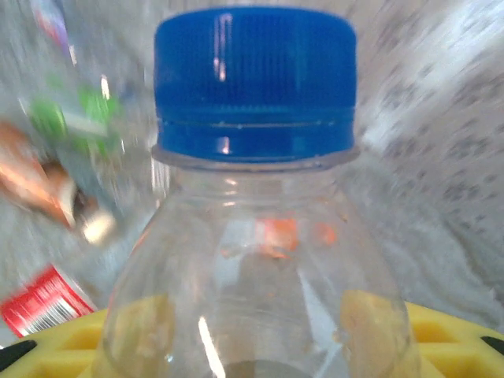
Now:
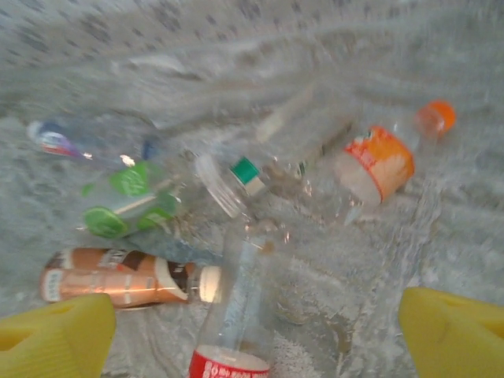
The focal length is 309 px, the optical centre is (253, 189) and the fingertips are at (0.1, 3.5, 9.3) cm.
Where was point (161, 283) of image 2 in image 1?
[60, 203]
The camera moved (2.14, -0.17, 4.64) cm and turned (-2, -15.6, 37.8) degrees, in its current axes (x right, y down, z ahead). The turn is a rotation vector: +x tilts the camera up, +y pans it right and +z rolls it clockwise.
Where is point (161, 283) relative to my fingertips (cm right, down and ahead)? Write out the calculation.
In image 1: (60, 203)
Lens distortion: small
Without the rotation = (60, 203) rotated by (2, 15.6, -37.8) degrees = (196, 269)
Disparity in x = 196 − 161 = 35 px
Pixels from centre = 196 − 253 = -57 px
Depth = (focal length × move right − pixels from centre × move ahead) ÷ disparity = (309 × 2.14 − (-57) × 4.64) ÷ 35 = (661.26 − (-264.48)) ÷ 35 = 925.74 ÷ 35 = 26.4 cm
Right of the camera = (x − centre x) × depth ÷ focal length = (161 − 253) × 26.4 ÷ 309 = -7.9 cm
Down from the camera = (y − centre y) × depth ÷ focal length = (283 − 189) × 26.4 ÷ 309 = 8.0 cm
From the fingertips = (right, down, depth) − fingertips = (-7.9, 8.0, 26.4) − (0.1, 3.5, 9.3) = (-8.0, 4.5, 17.1) cm
Between the fingers? no
